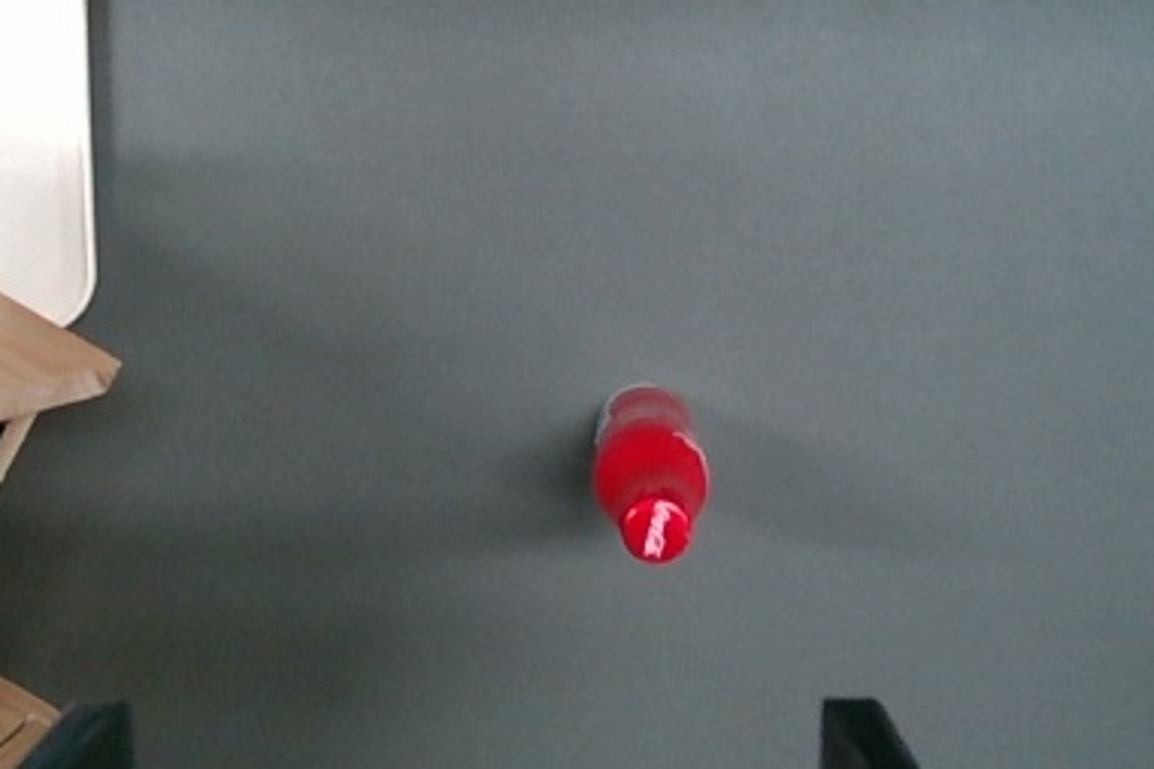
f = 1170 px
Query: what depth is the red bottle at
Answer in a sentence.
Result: Its depth is about 49.0 centimetres.
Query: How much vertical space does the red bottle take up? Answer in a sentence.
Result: It stands 18.9 centimetres high.
